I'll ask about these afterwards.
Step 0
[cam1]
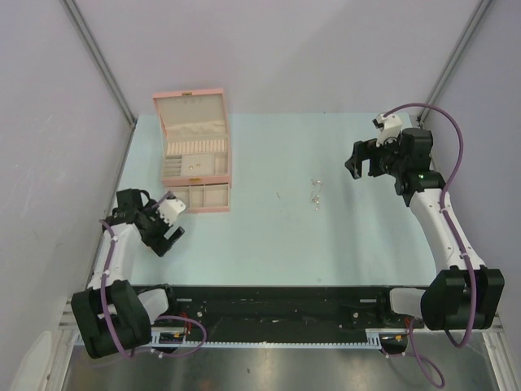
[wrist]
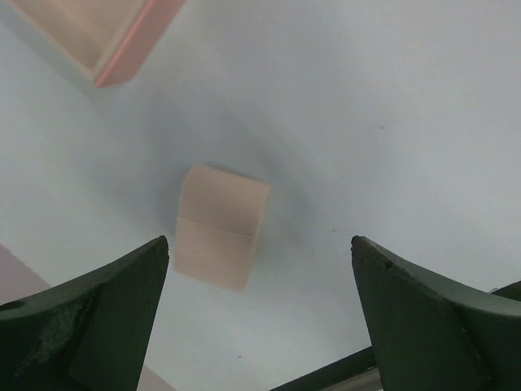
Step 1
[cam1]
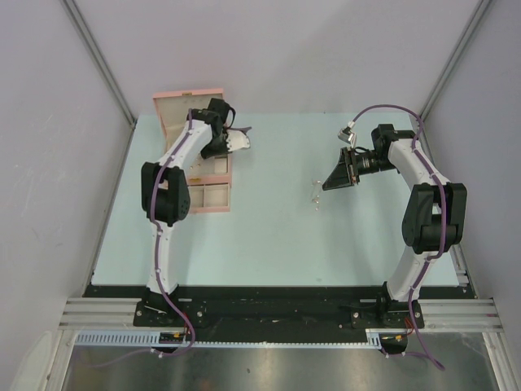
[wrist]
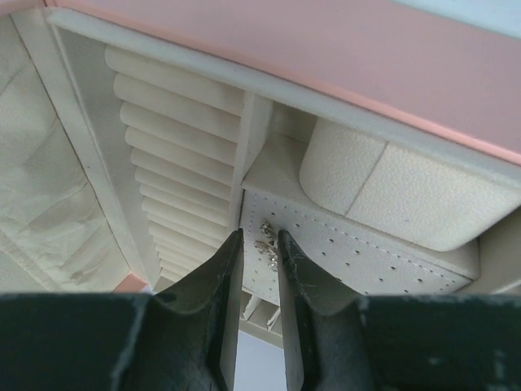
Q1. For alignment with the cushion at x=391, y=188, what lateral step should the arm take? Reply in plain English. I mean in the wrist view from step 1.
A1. Lining my fingers up with the cushion at x=391, y=188 takes a sideways move of 1.7 inches right.

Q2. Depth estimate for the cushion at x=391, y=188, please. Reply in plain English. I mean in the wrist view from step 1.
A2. The distance from the camera to the cushion at x=391, y=188 is 4.0 inches.

